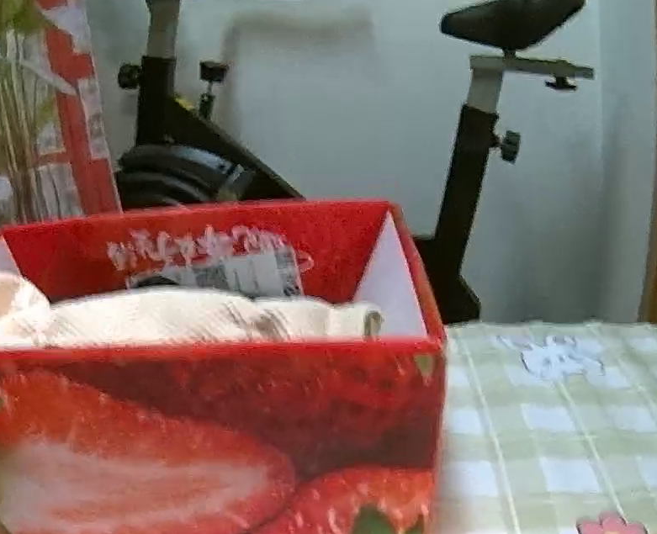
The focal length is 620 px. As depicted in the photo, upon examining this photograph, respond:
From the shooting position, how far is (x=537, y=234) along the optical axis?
1.314m

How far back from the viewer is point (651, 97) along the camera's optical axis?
32.21 inches

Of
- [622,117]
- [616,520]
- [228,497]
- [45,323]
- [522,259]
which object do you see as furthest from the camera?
[522,259]

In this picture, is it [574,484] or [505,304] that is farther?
[505,304]

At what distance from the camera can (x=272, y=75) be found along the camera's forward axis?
1351mm

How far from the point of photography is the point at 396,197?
1363 mm

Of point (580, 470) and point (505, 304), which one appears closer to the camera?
point (580, 470)

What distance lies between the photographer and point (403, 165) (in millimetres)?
1339

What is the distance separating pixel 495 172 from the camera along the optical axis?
1295mm

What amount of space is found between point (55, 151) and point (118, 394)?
2.694ft

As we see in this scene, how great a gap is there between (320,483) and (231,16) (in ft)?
4.207

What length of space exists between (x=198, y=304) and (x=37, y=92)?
0.742 metres

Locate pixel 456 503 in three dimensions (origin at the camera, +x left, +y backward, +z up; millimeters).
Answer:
(-75, -329, -128)

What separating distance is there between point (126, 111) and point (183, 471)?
1084mm

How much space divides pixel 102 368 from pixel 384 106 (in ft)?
3.805

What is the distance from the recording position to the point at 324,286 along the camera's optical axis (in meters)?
0.462

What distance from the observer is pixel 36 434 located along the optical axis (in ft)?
0.820

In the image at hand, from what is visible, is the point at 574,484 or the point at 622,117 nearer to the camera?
the point at 574,484

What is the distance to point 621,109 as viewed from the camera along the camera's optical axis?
1.029 meters

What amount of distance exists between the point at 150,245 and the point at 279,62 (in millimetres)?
988

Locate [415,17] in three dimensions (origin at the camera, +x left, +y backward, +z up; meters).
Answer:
(-0.196, -1.236, 0.525)

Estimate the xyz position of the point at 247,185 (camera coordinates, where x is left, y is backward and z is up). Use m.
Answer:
(0.144, -1.149, 0.151)

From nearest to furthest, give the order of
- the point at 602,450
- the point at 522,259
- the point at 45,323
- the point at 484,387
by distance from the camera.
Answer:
the point at 45,323 → the point at 602,450 → the point at 484,387 → the point at 522,259
